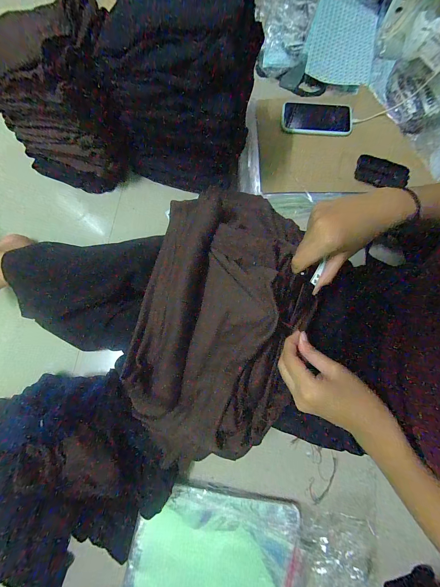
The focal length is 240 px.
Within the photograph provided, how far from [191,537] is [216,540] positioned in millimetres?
44

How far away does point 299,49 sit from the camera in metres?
0.641

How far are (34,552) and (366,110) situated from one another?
1091mm

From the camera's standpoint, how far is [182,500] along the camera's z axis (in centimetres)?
42.5

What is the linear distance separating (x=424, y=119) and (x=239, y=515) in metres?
0.905

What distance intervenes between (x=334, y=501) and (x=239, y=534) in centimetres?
17.2

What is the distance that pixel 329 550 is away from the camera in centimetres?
39.7

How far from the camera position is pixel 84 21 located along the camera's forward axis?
37.4cm

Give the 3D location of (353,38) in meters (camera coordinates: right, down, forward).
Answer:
(0.385, -0.737, 0.703)

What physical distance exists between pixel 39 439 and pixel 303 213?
0.654 metres

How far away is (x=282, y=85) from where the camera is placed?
25.23 inches

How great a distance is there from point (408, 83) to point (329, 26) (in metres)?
0.348

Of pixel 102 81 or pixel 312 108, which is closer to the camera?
pixel 102 81

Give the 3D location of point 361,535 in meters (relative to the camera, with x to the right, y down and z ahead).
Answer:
(0.232, 0.395, 0.398)

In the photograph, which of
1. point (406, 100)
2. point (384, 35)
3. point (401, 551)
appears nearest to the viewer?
point (401, 551)

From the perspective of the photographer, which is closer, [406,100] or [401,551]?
[401,551]

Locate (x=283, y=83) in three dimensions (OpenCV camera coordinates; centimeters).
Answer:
(16.8, -55.4, 64.0)

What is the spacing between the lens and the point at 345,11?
0.651 m

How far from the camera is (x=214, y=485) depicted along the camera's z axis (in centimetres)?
44.0

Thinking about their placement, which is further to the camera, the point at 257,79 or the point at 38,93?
the point at 257,79

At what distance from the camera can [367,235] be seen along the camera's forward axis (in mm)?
255

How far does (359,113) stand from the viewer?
0.585 meters

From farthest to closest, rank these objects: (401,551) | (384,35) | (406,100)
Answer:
1. (384,35)
2. (406,100)
3. (401,551)
